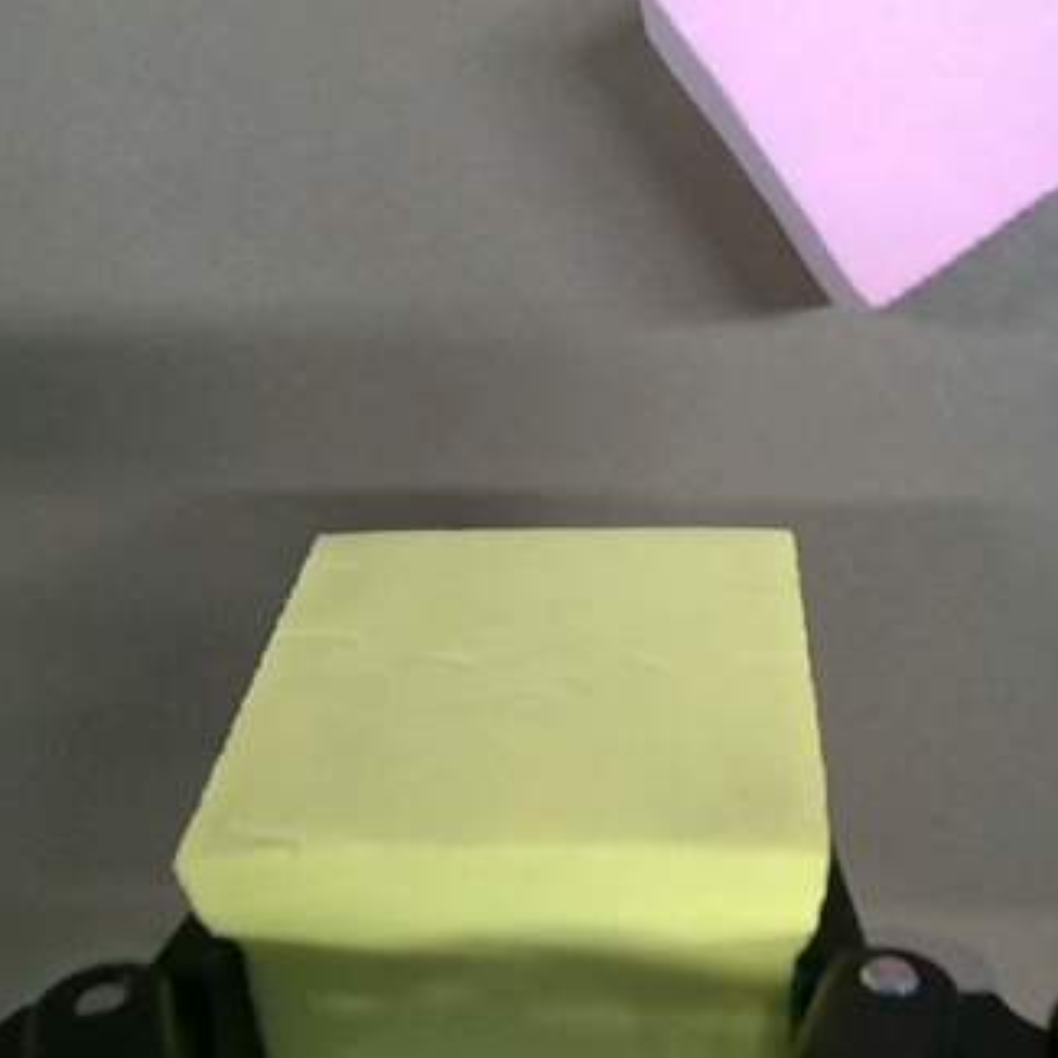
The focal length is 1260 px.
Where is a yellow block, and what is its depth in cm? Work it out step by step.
Pixel: (506, 838)
Opposite edges: (180, 851), (828, 851)
Size in pixels = 828 - 180 = 648 px
True size: about 6.1 cm
Depth = focal length * true size / size in pixels = 1260 * 6.1 / 648 = 11.9 cm
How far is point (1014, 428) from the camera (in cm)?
24.3
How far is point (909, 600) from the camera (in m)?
0.248
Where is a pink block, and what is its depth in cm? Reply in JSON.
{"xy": [913, 17], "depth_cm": 17.9}
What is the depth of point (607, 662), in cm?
14.3
